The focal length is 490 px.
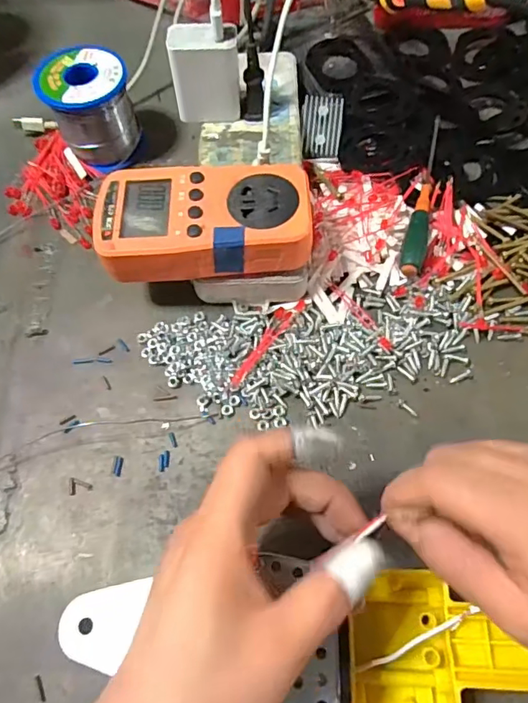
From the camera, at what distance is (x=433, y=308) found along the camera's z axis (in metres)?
0.325

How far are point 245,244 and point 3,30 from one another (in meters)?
0.391

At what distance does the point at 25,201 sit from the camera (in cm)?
37.4

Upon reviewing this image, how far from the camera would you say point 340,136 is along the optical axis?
38.3cm

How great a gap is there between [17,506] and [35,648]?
7.4 centimetres

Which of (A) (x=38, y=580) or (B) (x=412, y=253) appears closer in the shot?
(A) (x=38, y=580)

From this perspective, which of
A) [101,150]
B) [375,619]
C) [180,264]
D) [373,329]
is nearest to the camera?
[375,619]

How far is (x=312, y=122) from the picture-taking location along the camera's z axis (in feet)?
1.256

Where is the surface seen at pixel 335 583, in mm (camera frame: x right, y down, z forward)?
(26, 85, 179)

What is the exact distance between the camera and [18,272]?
348mm

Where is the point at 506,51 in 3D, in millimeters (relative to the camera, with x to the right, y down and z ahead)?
(215, -266, 431)

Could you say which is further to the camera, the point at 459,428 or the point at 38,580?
the point at 459,428

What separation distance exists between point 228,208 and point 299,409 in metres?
0.128

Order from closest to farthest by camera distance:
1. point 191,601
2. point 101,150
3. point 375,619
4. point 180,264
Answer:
point 191,601 < point 375,619 < point 180,264 < point 101,150

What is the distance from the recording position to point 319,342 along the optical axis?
31.1 centimetres

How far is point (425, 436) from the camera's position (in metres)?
0.291

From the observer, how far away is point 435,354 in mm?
312

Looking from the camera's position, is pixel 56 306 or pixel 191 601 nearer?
pixel 191 601

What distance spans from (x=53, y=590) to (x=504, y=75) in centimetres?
51.4

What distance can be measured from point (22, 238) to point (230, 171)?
17.3 centimetres

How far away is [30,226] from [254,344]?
19.9 centimetres

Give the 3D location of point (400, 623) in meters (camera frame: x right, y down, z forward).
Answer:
(0.069, 0.138, 0.248)

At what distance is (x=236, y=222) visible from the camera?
0.922 feet
